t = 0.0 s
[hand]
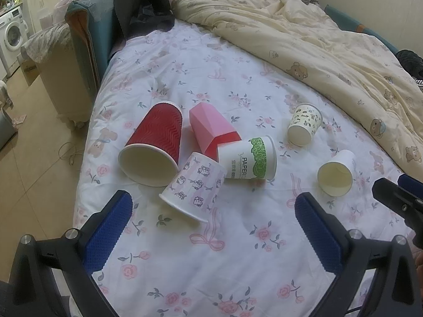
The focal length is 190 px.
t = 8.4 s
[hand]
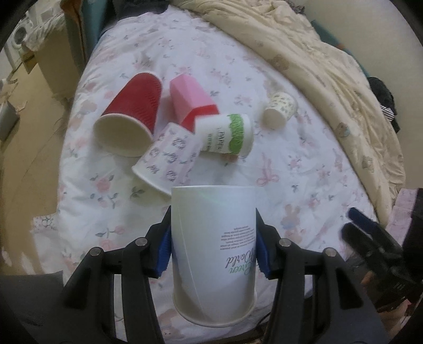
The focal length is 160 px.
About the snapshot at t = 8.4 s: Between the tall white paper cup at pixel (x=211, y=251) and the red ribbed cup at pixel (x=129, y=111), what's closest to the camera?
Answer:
The tall white paper cup.
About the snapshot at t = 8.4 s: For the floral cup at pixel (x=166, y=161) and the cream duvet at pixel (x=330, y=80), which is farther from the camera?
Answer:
The cream duvet.
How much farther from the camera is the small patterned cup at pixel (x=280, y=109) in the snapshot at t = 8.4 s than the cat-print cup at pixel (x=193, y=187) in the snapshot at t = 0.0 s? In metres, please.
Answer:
0.080 m.
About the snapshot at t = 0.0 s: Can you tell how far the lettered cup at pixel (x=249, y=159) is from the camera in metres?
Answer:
0.268 m.
